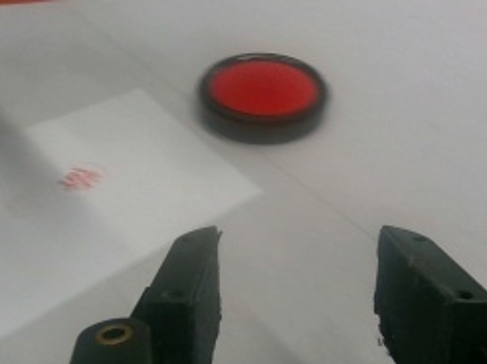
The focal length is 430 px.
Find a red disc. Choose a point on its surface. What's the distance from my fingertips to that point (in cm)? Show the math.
Where the fingertips would meet: at (294, 262), depth ≈ 11.2 cm
Red disc: at (262, 88), depth ≈ 22.3 cm
Forward = object depth - fingertip depth = 22.3 - 11.2 = 11.1 cm
Right of the fingertips ≈ -0.8 cm
Down from the fingertips ≈ -8.4 cm
Distance = √(forward² + right² + down²) = √(11.1² + (-0.8)² + (-8.4)²) = 13.9 cm
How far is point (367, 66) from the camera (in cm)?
26.6
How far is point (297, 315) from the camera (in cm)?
15.0
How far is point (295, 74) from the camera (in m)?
0.234
